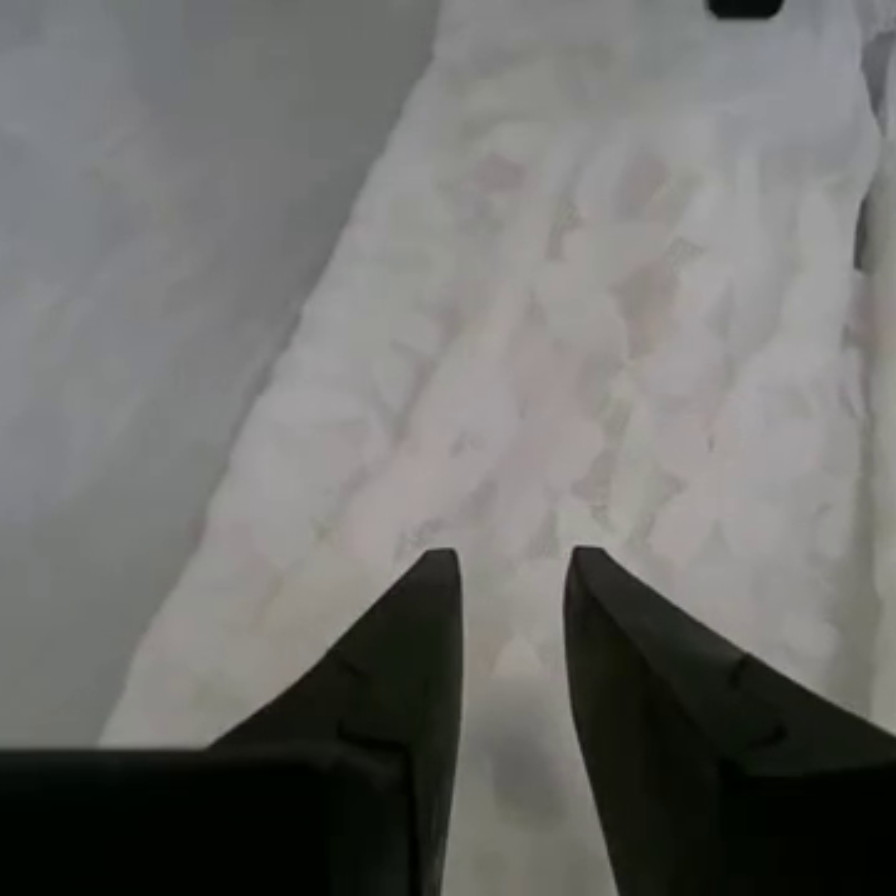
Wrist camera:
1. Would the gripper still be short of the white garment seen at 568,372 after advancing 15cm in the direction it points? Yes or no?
No.
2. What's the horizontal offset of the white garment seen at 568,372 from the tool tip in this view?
1.7cm to the right.
